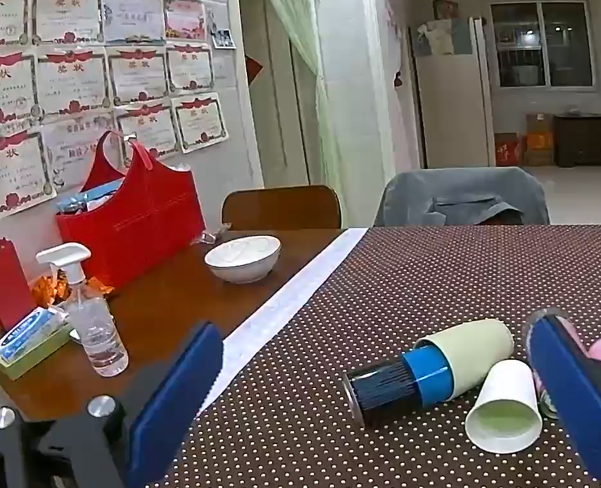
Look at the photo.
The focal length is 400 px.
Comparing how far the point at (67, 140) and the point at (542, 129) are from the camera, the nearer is the point at (67, 140).
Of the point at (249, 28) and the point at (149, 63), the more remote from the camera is the point at (249, 28).
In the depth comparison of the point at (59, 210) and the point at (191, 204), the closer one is the point at (59, 210).
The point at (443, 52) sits 335.8 centimetres from the camera.
